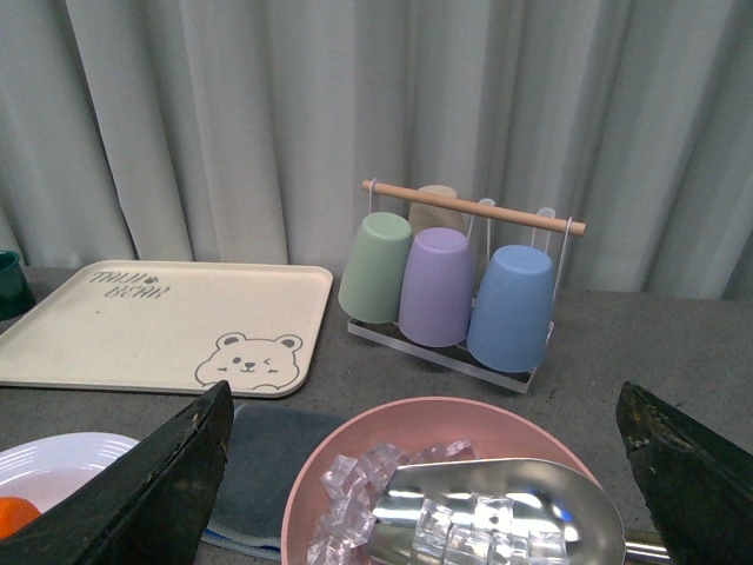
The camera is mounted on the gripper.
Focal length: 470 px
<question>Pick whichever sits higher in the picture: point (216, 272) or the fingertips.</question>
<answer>Point (216, 272) is higher in the picture.</answer>
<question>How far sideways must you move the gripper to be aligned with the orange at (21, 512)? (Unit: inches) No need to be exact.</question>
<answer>Something like 10 in left.</answer>
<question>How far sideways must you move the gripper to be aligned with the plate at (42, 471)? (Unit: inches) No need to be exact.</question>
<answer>Something like 12 in left.</answer>
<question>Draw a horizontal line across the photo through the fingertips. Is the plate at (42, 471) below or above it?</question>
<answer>In the photo, the plate at (42, 471) is below the fingertips.</answer>
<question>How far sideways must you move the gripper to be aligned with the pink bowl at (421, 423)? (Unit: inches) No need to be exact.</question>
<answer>Something like 1 in right.</answer>
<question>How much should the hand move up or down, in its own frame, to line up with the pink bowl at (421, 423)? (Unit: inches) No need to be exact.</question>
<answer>The gripper should go 8 in down.</answer>
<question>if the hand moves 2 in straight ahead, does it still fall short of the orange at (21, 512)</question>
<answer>yes</answer>
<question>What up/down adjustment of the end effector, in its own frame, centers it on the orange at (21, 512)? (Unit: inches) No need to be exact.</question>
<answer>It's 9 in down in the gripper's frame.</answer>
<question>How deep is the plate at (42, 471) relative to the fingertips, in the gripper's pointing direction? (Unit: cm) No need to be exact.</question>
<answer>About 19 cm along the axis.</answer>
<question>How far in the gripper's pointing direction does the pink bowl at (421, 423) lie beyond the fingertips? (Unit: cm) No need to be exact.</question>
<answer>I'd say 19 cm.</answer>
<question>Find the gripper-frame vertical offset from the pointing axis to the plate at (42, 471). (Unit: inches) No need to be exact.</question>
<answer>Shift 10 in down.</answer>
